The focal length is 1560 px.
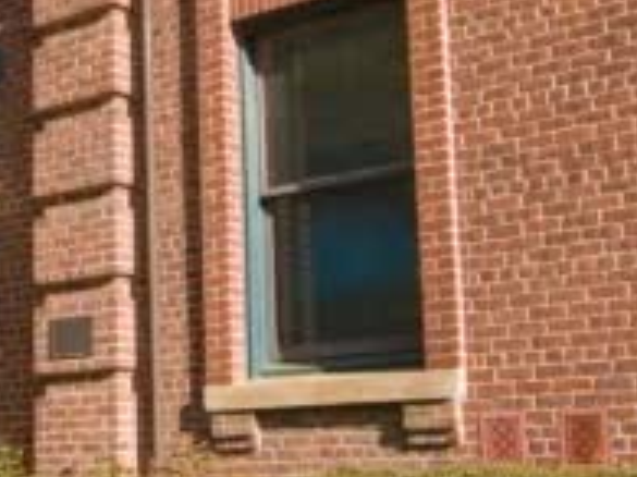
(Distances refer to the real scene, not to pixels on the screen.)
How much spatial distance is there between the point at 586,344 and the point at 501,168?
106 cm

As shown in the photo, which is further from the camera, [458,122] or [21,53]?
[21,53]

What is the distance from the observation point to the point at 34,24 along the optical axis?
10.7 m

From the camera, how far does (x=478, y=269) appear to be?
8.57 m

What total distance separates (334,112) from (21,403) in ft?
10.00

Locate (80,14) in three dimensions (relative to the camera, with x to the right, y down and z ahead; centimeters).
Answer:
(-160, -151, 1040)

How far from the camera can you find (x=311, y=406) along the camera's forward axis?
29.5ft

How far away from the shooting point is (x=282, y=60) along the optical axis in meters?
9.84

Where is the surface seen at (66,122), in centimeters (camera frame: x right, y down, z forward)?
(-169, -79, 1040)

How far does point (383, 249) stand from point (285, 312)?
2.52 ft

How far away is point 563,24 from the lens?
8.43 metres

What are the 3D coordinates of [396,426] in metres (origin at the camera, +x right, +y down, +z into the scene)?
(0.42, 1.03, 8.70)

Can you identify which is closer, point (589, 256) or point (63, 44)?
point (589, 256)

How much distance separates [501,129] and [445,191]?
447 millimetres

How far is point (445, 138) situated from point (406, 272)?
86cm

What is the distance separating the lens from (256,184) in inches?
382

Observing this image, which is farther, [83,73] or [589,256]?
[83,73]

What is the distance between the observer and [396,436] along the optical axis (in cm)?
869

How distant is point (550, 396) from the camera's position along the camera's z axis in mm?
8225

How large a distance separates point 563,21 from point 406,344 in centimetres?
199

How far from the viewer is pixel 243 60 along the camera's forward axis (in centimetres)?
988
